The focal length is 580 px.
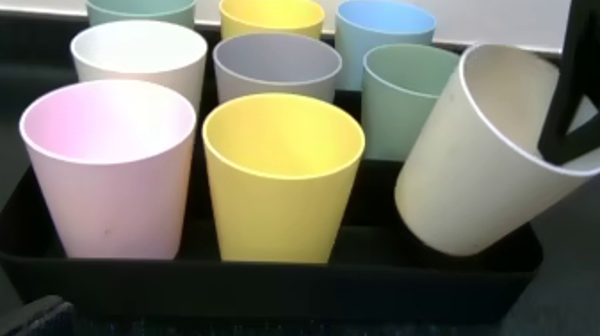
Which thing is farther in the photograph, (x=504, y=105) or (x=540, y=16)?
(x=540, y=16)

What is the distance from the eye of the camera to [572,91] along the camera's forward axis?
22.7cm

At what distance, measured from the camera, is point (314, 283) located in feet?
0.86

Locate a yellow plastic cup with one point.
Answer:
[283, 175]

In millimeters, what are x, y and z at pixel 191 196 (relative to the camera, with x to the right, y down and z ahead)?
(-61, 16, 330)

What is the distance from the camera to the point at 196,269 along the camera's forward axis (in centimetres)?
25.7

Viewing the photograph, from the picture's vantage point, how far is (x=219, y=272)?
10.17 inches

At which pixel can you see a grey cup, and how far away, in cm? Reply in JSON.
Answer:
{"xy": [276, 66], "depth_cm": 34.5}

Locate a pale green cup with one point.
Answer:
[406,86]

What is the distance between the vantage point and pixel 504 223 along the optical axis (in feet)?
0.81

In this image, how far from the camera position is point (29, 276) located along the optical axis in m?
0.26

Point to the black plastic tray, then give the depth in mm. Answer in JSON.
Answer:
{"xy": [266, 281], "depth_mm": 263}

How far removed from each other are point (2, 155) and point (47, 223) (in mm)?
96

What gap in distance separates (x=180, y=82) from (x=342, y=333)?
157 millimetres

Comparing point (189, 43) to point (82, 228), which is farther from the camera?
point (189, 43)

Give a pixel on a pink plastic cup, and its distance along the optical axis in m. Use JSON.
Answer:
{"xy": [113, 166], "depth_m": 0.232}

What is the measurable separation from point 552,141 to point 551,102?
0.03 meters

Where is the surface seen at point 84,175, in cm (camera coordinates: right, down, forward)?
(-8.6, 0.3, 23.4)

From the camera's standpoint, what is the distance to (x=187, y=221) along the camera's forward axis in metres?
0.33

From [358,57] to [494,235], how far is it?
7.18 inches

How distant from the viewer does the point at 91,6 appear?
1.212 ft

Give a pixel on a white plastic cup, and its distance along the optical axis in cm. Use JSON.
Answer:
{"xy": [478, 175], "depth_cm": 23.2}

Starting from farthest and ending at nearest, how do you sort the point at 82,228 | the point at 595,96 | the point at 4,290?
the point at 4,290
the point at 82,228
the point at 595,96
